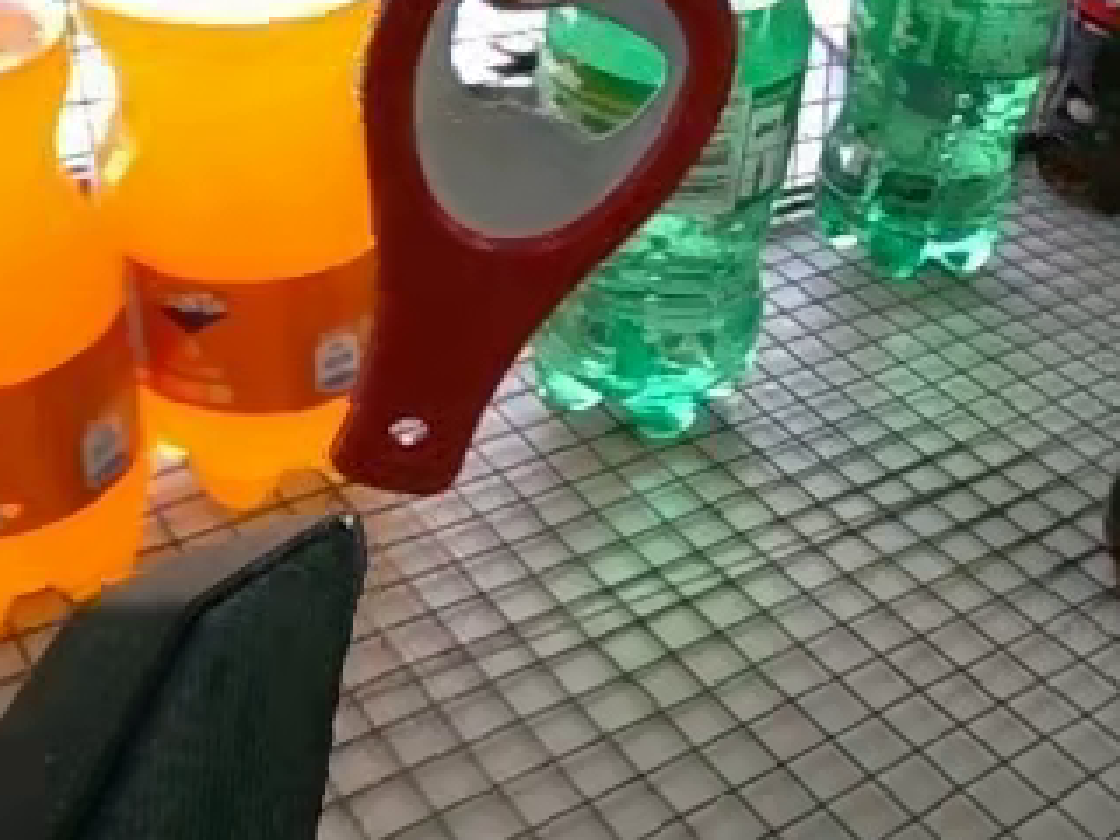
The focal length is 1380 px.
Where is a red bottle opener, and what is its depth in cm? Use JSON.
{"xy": [502, 204], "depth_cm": 21.1}
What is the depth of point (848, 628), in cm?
30.7
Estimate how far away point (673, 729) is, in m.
0.277
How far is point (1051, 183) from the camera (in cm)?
51.5
